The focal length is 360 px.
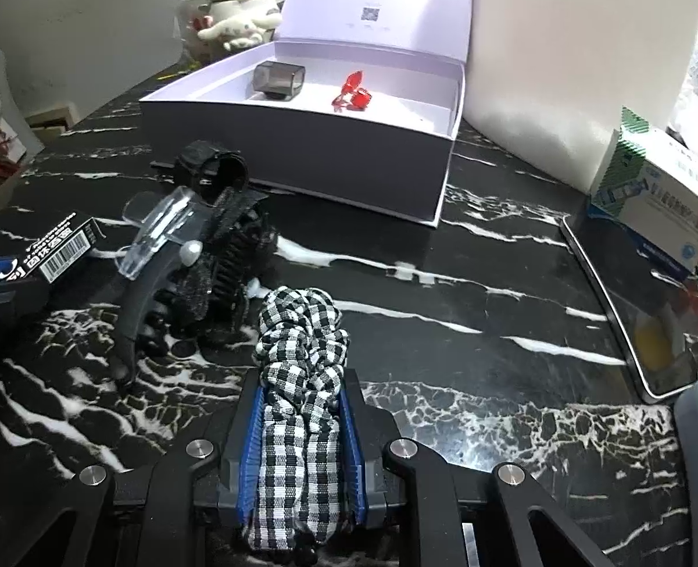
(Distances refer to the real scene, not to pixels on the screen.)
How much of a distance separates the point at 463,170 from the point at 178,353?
0.786 ft

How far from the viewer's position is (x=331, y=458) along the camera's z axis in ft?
0.30

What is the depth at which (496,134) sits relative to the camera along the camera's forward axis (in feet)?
1.00

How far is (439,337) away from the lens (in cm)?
16.0

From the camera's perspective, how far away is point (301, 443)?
0.303 ft

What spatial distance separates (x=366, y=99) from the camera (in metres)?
0.31

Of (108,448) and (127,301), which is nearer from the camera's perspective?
(108,448)

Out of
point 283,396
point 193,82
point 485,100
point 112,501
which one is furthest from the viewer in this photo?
point 485,100

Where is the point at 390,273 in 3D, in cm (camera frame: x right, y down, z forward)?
(2.1, -0.5, 18.5)

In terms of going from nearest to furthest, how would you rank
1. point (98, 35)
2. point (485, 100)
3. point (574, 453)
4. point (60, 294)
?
1. point (574, 453)
2. point (60, 294)
3. point (485, 100)
4. point (98, 35)

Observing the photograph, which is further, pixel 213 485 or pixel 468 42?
pixel 468 42

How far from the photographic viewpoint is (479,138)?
1.037ft

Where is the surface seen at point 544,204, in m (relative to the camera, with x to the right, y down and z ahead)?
(0.155, -0.060, 0.248)

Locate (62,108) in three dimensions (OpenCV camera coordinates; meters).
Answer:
(-0.790, -0.509, 0.680)

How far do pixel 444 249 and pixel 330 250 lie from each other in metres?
0.07

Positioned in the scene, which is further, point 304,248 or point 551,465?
point 304,248

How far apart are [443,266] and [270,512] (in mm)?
150

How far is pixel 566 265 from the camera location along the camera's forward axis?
0.20 metres

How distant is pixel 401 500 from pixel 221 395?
0.297 feet

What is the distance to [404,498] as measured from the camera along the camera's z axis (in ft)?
0.22

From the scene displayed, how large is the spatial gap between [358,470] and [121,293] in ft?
0.51

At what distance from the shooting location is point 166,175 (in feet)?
0.79

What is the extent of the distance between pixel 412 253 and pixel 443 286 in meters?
0.03
